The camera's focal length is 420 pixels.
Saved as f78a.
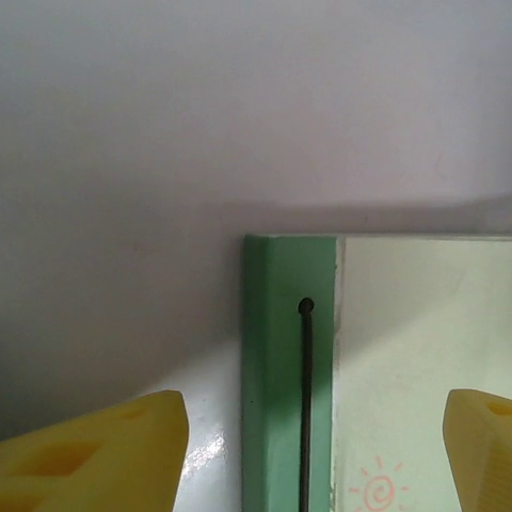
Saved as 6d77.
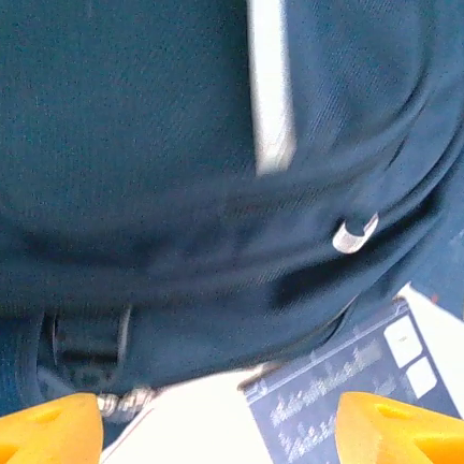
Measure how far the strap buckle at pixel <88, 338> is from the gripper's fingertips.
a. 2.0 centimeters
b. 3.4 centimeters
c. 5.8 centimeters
c
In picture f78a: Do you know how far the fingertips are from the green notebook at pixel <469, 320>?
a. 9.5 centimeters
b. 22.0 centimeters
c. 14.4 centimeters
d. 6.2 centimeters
d
